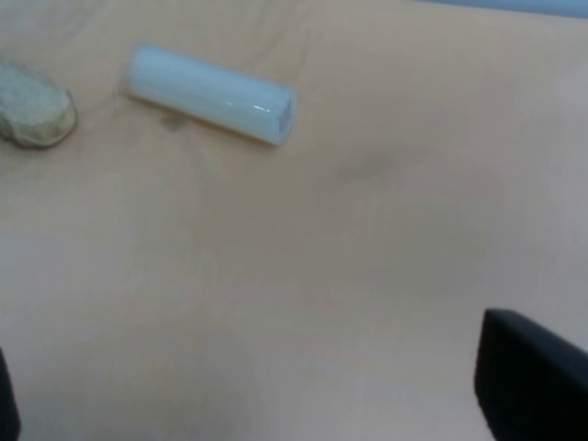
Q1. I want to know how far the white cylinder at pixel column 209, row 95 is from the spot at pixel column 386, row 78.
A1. approximately 175 mm

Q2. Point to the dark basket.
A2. I don't see the dark basket anywhere in the frame.

